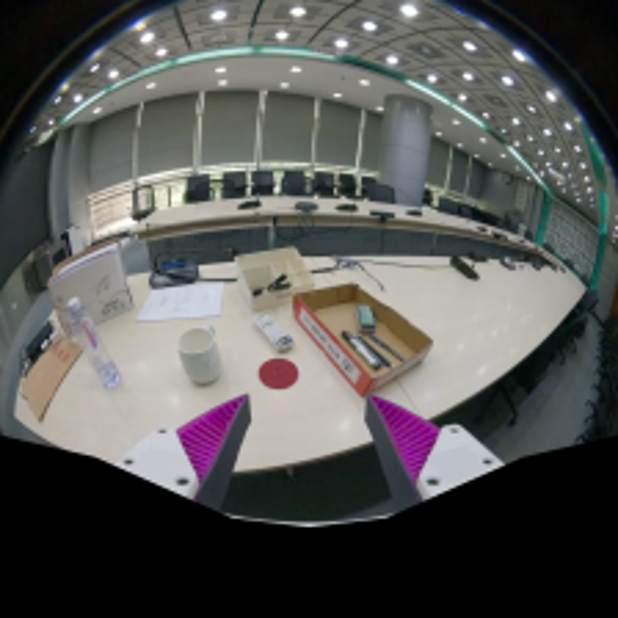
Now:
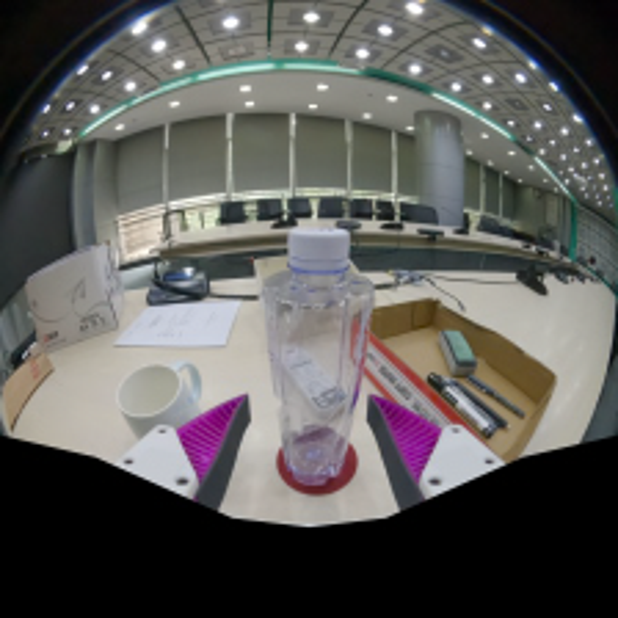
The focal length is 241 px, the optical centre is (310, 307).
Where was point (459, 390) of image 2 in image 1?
[361, 341]
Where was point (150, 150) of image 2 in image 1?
[122, 129]
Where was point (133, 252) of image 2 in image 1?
[103, 228]
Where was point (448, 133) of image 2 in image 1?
[417, 117]
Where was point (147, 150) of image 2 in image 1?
[120, 129]
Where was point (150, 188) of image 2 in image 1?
[120, 166]
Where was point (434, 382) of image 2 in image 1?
[345, 335]
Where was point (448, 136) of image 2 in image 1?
[416, 120]
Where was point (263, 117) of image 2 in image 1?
[234, 94]
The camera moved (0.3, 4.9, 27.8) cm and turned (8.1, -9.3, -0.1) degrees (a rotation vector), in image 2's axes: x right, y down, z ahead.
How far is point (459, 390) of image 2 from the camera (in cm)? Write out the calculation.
Match in image 1: (361, 341)
Lens distortion: too large to triangulate
Depth ≈ 29.7 cm
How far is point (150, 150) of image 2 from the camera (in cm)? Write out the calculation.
Match in image 1: (122, 129)
Lens distortion: too large to triangulate
Depth ≈ 328.0 cm
